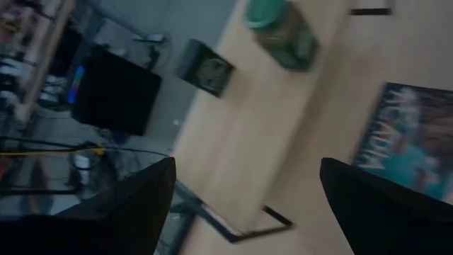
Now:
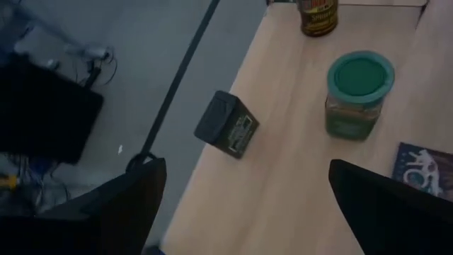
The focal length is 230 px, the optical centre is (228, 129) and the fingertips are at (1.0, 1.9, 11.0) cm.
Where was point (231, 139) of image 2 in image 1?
[201, 77]
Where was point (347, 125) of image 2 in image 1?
[278, 52]
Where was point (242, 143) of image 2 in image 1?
[218, 83]
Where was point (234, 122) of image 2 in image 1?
[200, 62]
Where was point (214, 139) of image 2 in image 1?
[185, 75]
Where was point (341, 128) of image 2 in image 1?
[279, 58]
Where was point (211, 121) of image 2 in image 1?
[184, 62]
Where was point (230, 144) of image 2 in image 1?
[202, 82]
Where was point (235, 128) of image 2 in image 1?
[204, 67]
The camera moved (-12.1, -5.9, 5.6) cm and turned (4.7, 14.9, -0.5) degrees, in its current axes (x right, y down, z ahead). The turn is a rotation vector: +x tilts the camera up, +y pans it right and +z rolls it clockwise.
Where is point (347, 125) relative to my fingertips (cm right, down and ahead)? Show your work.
In image 1: (278, 52)
Lens distortion: small
With the camera's turn undone = (278, 52) rotated by (-4.7, -14.9, 0.5) degrees = (217, 74)
Disparity in x = 217 - 347 = -130 px
Pixels from centre = 217 - 228 = -11 px
Depth = (focal length * move right - pixels from centre * move ahead) / disparity = (230 * (-12.1) - (-11) * 5.6) / (-130) = (-2783 - (-61.6)) / (-130) = -2721.4 / (-130) = 20.9 cm
Right of the camera: about 11.0 cm
Down from the camera: about -0.4 cm
From the fingertips = (right, down, depth) - fingertips = (11.0, -0.4, 20.9) - (1.0, 1.9, 11.0) = (10.0, -2.3, 9.9) cm
Is that point where the fingertips would close? no
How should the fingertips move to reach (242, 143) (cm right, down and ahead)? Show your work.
In image 1: (218, 83)
Lens distortion: small
With the camera's turn undone = (218, 83) rotated by (-4.7, -14.9, 0.5) degrees = (157, 100)
Disparity in x = 157 - 242 = -85 px
Pixels from centre = 157 - 228 = -71 px
Depth = (focal length * move right - pixels from centre * move ahead) / disparity = (230 * (-12.1) - (-71) * 5.6) / (-85) = (-2783 - (-397.6)) / (-85) = -2385.4 / (-85) = 28.1 cm
Right of the camera = (x - centre x) * depth / focal length = (242 - 228) * 28.1 / 230 = 1.7 cm
Down from the camera = (y - centre y) * depth / focal length = (143 - 129) * 28.1 / 230 = 1.7 cm
From the fingertips = (right, down, depth) - fingertips = (1.7, 1.7, 28.1) - (1.0, 1.9, 11.0) = (0.7, -0.2, 17.1) cm
Is that point where the fingertips would close? no
